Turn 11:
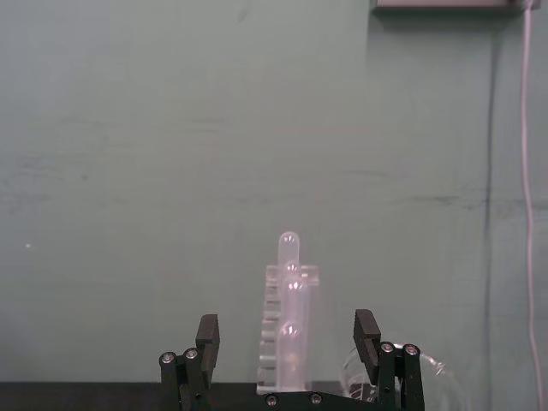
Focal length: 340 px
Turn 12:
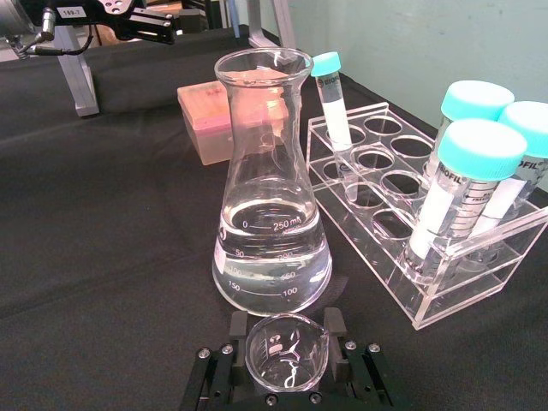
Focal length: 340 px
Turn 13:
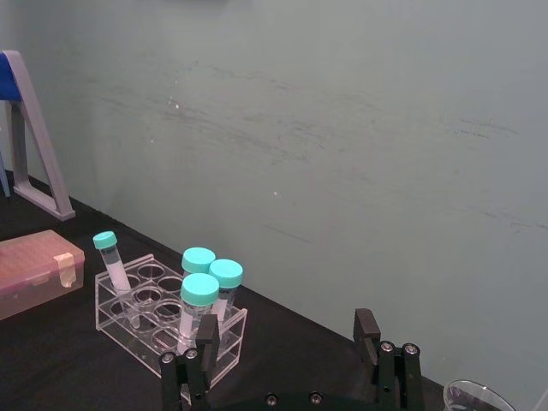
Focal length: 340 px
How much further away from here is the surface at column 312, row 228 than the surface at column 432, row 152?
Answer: 0.162 m
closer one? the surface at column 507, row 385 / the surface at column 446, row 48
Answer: the surface at column 446, row 48
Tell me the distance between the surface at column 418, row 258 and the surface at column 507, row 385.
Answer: 0.286 m
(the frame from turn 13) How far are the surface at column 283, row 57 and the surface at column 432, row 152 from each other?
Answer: 0.343 m
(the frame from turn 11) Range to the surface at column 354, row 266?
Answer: 0.651 m
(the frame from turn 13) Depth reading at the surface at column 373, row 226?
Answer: 0.676 m
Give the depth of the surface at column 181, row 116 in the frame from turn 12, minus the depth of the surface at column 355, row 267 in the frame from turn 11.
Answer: -0.217 m
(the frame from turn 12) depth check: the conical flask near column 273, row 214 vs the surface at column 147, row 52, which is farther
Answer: the surface at column 147, row 52
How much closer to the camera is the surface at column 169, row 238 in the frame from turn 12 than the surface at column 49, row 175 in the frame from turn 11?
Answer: 0.326 m
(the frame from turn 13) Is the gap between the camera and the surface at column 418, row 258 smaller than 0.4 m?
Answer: no
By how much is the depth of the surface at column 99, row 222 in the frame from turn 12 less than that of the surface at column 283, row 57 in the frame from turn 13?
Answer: 0.384 m
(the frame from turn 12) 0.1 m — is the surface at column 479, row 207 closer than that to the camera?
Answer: no
